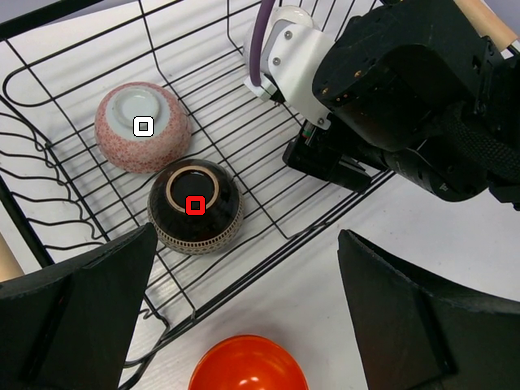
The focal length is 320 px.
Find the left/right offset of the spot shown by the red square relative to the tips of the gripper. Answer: Compared with the fingertips, the spot shown by the red square sits off to the side by 2.4 inches left.
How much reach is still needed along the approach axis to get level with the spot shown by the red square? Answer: Moving straight along its axis, the tool tip reaches the level of the spot shown by the red square after 4.6 inches.
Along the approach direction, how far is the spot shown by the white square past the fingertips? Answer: The forward distance from the fingertips along the gripper's pointing direction to the spot shown by the white square is 7.9 inches.
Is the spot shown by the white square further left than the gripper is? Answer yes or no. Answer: yes
